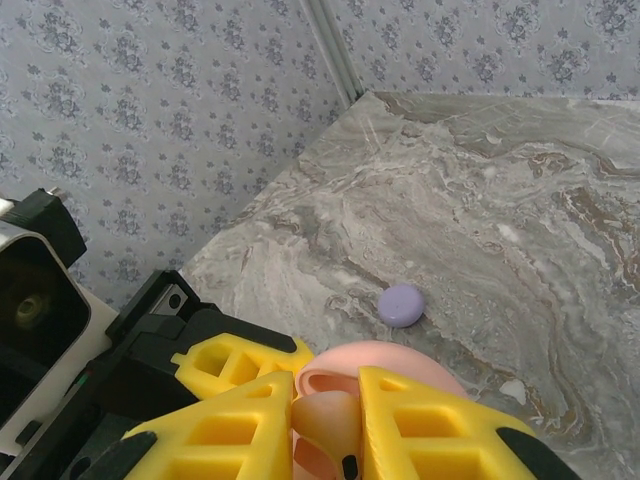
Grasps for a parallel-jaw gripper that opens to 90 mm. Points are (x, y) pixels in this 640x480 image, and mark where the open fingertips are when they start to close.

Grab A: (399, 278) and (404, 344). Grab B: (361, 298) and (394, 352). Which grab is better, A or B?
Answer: A

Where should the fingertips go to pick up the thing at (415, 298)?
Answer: [[373, 323], [432, 294]]

